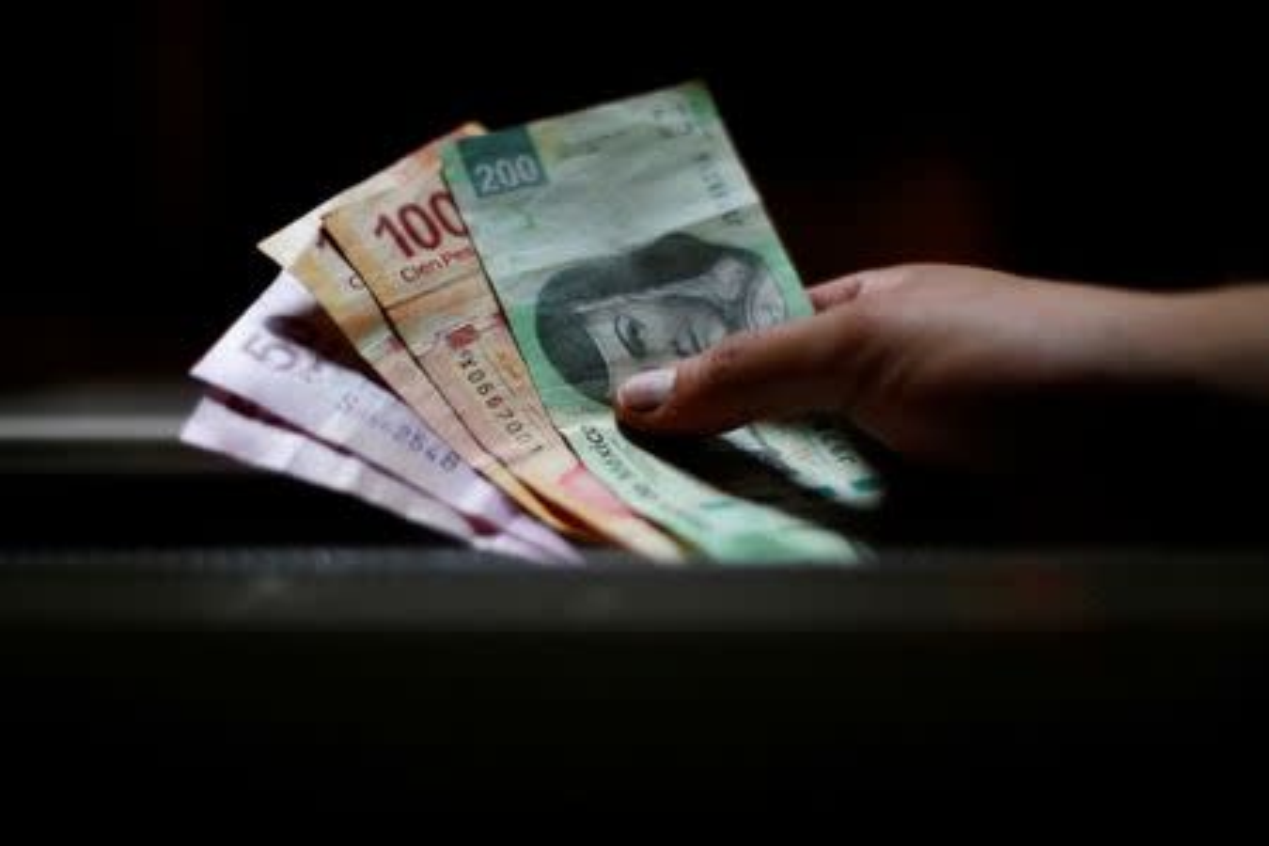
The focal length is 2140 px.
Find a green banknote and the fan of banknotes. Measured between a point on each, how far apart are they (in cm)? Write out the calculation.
Green banknote: at (641, 300), depth ≈ 52.5 cm
Fan of banknotes: at (534, 348), depth ≈ 51.1 cm
Gap across the image ≈ 2.8 cm
Depth gap = 52.5 − 51.1 = 1.4 cm
Distance = √(gap across the image² + depth gap²) = √(2.8² + 1.4²) = 3.1 cm
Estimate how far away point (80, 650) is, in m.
0.376
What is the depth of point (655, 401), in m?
0.499
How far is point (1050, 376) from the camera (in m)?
0.466
